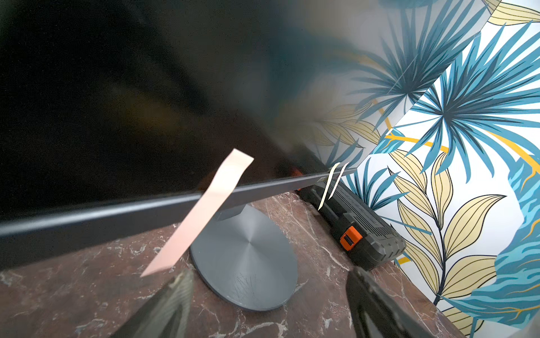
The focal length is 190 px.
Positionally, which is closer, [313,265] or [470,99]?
[313,265]

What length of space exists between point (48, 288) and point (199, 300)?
0.138 m

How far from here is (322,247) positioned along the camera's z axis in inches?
18.50

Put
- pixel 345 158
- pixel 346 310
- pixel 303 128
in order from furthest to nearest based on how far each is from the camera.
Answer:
pixel 346 310 → pixel 345 158 → pixel 303 128

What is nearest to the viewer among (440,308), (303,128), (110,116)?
(110,116)

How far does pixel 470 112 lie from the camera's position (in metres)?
0.587

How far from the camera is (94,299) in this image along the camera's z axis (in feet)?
0.592

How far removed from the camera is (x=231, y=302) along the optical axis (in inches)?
9.25

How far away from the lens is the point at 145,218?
0.071 metres

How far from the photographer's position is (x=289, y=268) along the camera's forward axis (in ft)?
1.094

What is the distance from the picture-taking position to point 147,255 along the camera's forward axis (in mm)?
237

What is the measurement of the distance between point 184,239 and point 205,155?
0.048 m

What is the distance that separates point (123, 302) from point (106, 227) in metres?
0.192

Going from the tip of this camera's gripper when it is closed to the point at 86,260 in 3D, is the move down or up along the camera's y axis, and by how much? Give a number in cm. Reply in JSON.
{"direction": "down", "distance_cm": 4.1}

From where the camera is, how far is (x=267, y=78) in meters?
0.074

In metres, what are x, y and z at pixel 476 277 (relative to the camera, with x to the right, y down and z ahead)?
(0.598, 0.293, 0.544)

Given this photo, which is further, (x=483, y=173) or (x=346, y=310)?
(x=483, y=173)

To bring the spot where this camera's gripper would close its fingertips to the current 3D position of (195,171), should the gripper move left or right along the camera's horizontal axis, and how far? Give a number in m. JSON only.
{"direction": "left", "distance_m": 0.030}

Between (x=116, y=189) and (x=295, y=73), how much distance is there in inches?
3.08

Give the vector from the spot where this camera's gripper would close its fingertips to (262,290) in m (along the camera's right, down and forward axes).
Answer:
(-0.010, 0.113, 0.176)

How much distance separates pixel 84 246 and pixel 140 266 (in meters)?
0.205

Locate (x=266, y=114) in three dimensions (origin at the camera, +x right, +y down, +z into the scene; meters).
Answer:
(-0.001, -0.023, 0.087)

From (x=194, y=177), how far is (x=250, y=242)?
27.6 cm

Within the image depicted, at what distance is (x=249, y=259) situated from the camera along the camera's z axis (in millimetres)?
299

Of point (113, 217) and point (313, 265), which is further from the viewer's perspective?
point (313, 265)

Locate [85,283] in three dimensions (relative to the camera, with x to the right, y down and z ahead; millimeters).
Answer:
(-182, 106, 186)

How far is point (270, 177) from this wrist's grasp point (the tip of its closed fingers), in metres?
0.059
